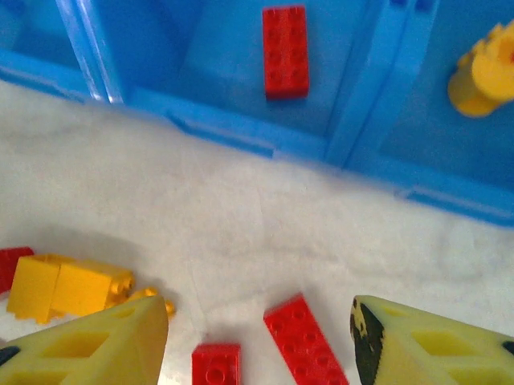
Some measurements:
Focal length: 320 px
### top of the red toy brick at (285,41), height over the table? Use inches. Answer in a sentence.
Its top is 1.0 inches up.

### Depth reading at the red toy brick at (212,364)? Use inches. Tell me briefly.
Somewhere near 8.4 inches.

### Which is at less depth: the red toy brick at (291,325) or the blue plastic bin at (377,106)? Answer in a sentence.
The closer one is the blue plastic bin.

